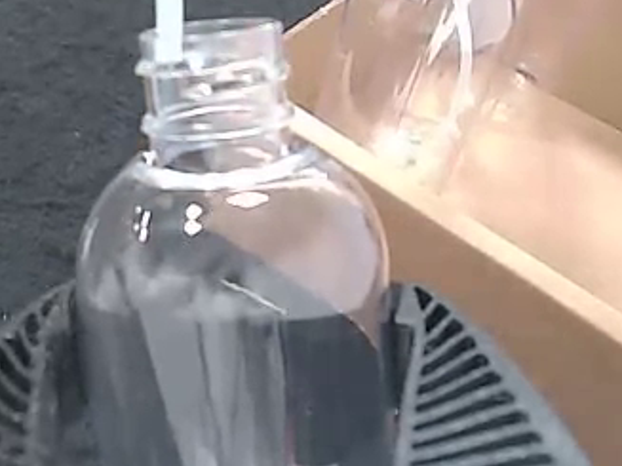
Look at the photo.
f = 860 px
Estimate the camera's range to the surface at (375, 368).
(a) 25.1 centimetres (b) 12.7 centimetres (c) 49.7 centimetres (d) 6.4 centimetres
(b) 12.7 centimetres
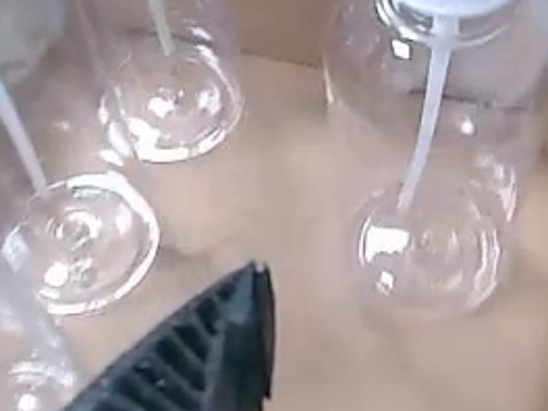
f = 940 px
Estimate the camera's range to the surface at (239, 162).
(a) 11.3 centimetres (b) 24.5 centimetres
(b) 24.5 centimetres
